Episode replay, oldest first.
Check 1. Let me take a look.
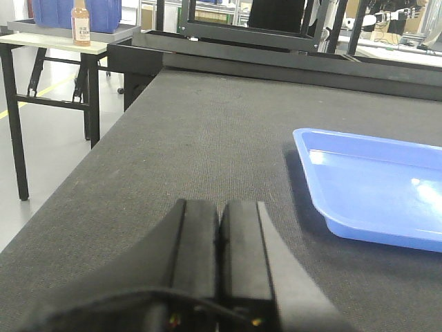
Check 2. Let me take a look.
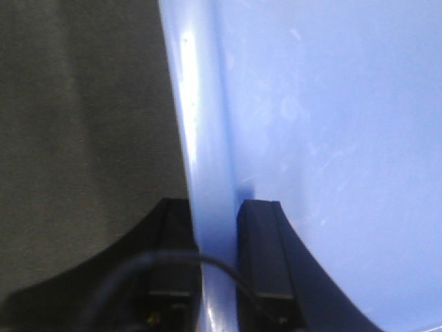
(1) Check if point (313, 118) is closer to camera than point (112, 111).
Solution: yes
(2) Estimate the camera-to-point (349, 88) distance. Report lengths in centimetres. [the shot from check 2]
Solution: roughly 15.7 centimeters
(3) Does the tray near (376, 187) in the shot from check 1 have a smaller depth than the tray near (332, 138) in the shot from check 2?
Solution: no
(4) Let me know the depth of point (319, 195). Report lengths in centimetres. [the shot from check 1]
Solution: roughly 36.0 centimeters
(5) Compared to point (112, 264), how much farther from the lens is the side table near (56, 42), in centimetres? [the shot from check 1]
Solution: roughly 120.5 centimeters
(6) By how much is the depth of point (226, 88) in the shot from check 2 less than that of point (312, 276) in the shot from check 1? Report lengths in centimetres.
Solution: 14.7 centimeters
